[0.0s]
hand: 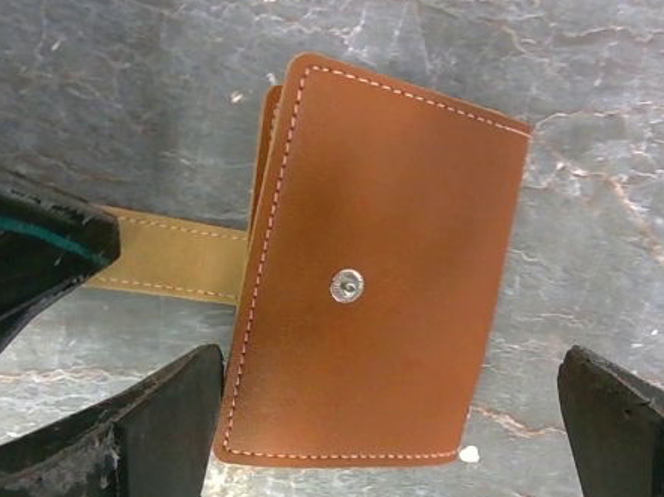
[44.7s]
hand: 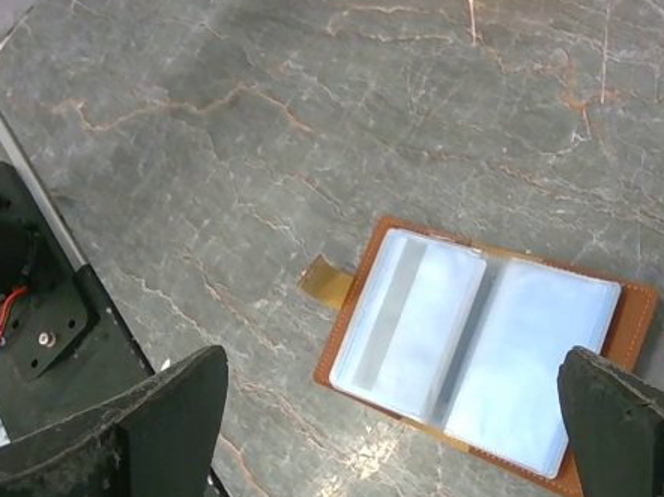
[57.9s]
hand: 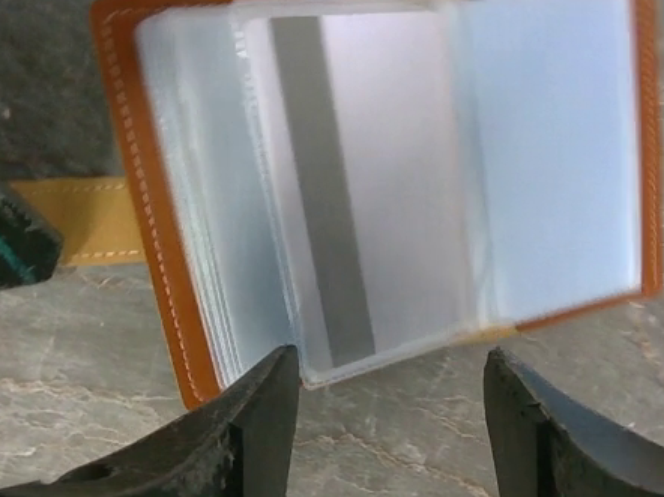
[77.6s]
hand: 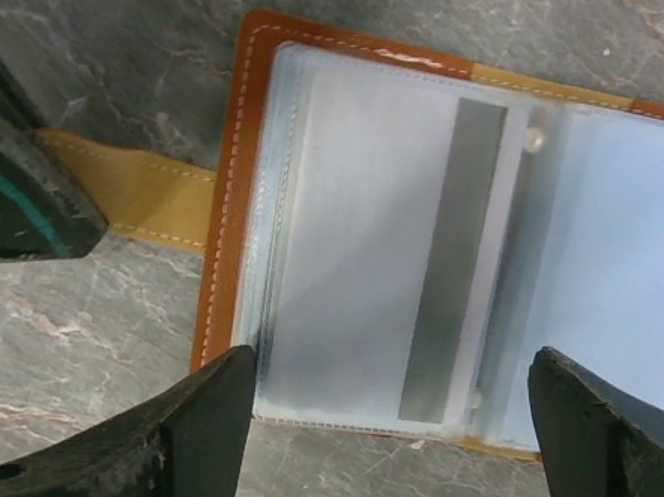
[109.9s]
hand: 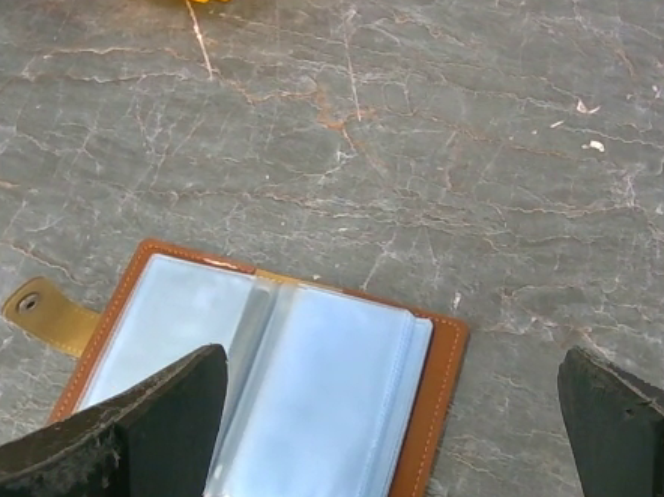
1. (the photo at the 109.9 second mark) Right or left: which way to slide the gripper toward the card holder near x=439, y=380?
right
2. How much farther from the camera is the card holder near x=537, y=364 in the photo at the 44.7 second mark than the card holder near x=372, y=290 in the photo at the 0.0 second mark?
12.4 cm
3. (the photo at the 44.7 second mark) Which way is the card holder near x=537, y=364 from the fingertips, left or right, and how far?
6.9 cm right
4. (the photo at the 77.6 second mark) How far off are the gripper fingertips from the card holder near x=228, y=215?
approx. 5.5 cm
